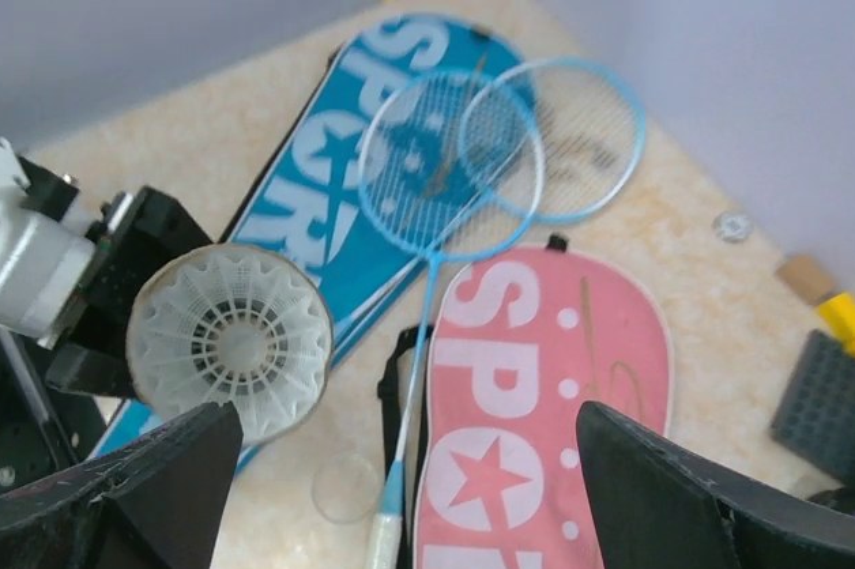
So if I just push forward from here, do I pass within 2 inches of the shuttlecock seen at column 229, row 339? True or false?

false

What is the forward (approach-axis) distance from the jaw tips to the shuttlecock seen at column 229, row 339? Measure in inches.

2.1 inches

